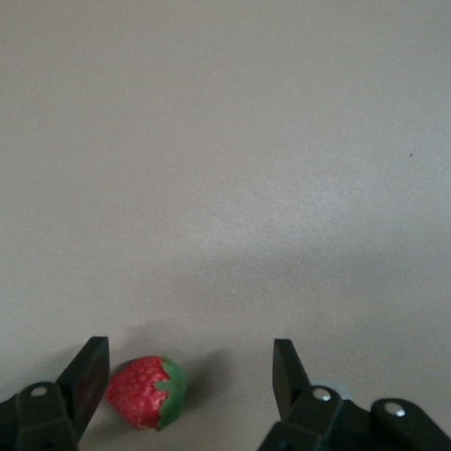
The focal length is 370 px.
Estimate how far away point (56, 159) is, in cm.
18.6
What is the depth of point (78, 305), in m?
0.176
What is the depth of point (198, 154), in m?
0.203
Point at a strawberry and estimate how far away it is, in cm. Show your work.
Pixel: (145, 392)
Opposite edges: (124, 365), (177, 418)
Apparent size = √((177 − 124)² + (418 − 365)²) = 75 px
True size ≈ 3.3 cm
Depth = focal length × true size ÷ apparent size = 370 × 3.3 ÷ 75 = 16.3 cm
